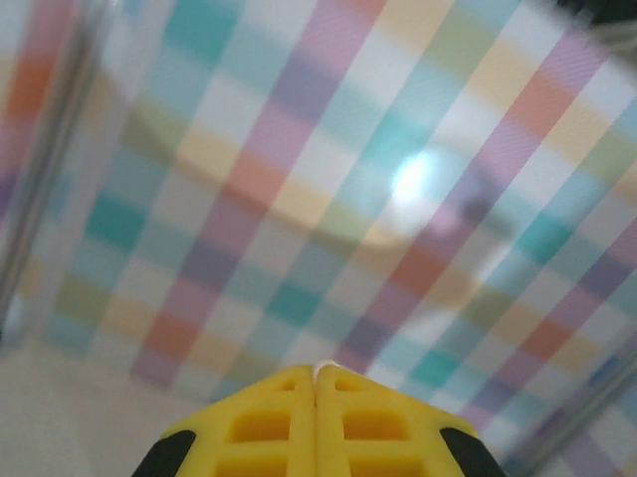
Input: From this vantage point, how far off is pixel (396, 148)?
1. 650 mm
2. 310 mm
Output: 1
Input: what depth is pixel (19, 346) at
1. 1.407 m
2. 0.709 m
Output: 2
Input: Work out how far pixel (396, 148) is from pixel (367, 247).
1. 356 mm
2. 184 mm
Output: 2
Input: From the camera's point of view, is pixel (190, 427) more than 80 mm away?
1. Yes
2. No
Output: 2
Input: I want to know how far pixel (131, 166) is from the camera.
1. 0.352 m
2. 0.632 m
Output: 2
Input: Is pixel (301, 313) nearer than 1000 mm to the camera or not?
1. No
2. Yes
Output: 2
